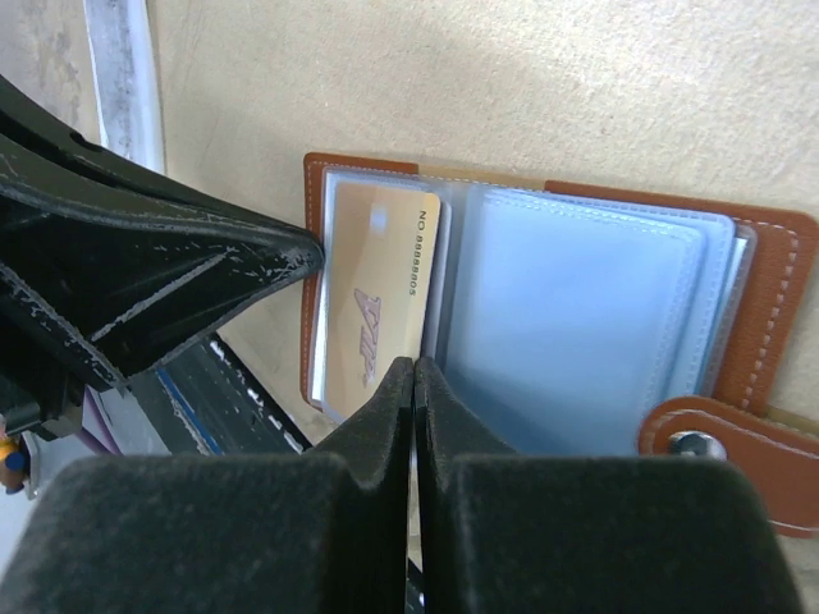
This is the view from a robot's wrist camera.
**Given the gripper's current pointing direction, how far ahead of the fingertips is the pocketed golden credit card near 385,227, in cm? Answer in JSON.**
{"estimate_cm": 4}

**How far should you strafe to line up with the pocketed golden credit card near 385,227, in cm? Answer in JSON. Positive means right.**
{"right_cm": -1}

